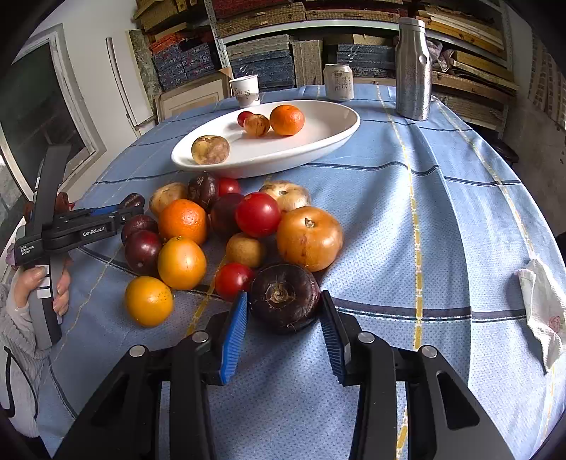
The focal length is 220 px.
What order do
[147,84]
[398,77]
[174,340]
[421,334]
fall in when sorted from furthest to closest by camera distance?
[147,84] → [398,77] → [174,340] → [421,334]

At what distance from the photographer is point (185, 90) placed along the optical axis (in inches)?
43.51

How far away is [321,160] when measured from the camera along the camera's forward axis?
0.239 metres

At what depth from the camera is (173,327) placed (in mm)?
133

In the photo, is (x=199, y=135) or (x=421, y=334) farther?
(x=199, y=135)

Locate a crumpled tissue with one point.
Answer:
(543,311)

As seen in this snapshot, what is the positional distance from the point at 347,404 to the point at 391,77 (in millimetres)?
1428

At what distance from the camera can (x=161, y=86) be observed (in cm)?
118.5

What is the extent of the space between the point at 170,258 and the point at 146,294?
1.21 inches

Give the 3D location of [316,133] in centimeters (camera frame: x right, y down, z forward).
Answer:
(4.4, -14.9, 27.5)

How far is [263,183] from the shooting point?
0.226 metres

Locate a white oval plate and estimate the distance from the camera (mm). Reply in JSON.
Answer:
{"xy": [329, 142], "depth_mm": 184}

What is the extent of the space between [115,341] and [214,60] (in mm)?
1614

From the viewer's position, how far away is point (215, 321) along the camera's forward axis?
3.61 inches

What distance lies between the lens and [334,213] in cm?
18.4

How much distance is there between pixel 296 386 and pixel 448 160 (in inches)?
11.90

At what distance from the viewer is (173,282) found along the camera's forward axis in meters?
0.138

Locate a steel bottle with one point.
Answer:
(413, 69)

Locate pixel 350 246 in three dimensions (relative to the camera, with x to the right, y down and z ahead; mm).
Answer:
(48, 4, 154)

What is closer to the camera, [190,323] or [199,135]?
[190,323]
